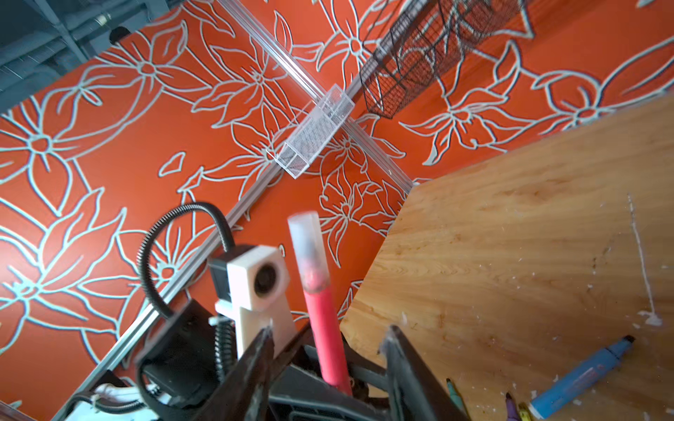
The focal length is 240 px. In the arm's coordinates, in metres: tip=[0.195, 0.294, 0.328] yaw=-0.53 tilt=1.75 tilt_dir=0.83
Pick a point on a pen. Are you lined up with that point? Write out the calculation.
Pen: pixel (325, 328)
Spot straight below the gripper: below the picture
Error right in the picture ≈ -0.012 m
Error up in the picture ≈ 0.025 m
Picture right, in the arm's axes = (cos(yaw), sin(yaw)) = (cos(-0.53), sin(-0.53)) = (0.863, -0.506)
Picture up, in the arm's axes = (-sin(yaw), cos(yaw)) = (0.506, 0.863)
Move = error right × picture right + error up × picture up = -0.012 × (0.863, -0.506) + 0.025 × (0.506, 0.863) = (0.002, 0.028) m
Target = tip + move = (0.195, 0.294) + (0.002, 0.028) = (0.197, 0.322) m
Distance to move = √(0.002² + 0.028²) = 0.028 m
Lined up (within 0.02 m)? 0.028 ≥ 0.02, so no
